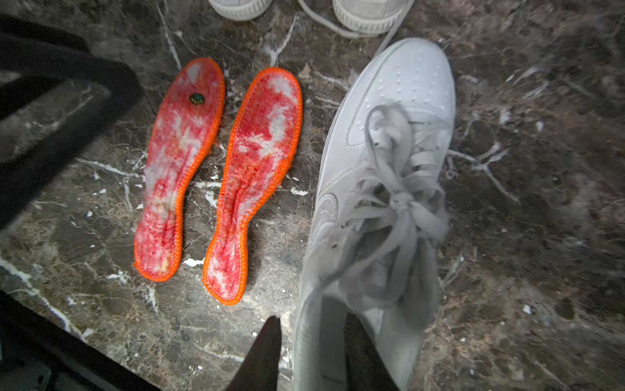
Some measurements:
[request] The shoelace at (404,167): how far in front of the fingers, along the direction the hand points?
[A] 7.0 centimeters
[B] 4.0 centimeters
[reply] A
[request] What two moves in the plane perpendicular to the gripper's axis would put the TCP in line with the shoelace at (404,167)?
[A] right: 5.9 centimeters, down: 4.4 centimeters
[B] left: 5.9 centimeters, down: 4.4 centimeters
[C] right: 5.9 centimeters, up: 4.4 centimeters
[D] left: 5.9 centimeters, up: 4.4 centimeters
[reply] C
